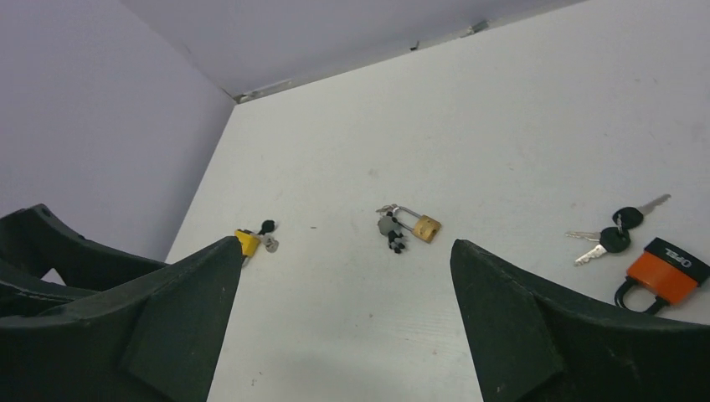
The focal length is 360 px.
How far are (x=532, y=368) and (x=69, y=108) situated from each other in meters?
0.865

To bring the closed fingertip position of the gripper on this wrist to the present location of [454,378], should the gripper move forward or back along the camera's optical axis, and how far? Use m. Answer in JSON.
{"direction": "forward", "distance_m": 0.226}

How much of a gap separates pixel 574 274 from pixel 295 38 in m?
0.664

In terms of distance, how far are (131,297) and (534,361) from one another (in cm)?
9.3

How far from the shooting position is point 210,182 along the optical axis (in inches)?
32.73

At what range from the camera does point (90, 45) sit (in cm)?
72.0

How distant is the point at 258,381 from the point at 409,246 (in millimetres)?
283

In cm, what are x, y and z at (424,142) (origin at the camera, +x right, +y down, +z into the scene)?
(10.9, -8.7, 54.8)

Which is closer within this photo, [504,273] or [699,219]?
[504,273]

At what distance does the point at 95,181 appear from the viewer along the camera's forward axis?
71.6 cm

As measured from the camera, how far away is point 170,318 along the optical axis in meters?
0.090

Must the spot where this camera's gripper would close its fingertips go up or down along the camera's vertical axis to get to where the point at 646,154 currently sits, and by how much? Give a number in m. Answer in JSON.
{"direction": "up", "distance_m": 0.067}

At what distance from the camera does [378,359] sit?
16.88 inches

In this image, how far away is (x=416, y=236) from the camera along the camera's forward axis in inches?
18.67

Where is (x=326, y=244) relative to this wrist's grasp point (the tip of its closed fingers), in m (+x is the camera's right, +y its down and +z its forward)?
(-0.036, 0.048, 0.408)

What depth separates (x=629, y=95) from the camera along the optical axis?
418 mm

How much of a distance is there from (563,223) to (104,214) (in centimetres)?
80.0

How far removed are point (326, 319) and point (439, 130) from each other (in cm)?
31.8

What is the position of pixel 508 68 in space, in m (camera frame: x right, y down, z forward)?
(0.230, -0.194, 0.531)

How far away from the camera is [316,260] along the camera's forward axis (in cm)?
55.4

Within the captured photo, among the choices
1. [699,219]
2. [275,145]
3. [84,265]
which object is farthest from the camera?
[275,145]

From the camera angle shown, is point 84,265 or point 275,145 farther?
point 275,145

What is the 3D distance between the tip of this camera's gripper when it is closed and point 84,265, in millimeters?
253

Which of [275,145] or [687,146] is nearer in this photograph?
[687,146]

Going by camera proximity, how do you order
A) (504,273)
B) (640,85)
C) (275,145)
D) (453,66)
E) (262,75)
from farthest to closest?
1. (262,75)
2. (275,145)
3. (453,66)
4. (640,85)
5. (504,273)

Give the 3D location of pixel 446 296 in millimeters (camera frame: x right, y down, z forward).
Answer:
(109, 111, 421)

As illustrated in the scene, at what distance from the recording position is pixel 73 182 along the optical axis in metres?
0.684
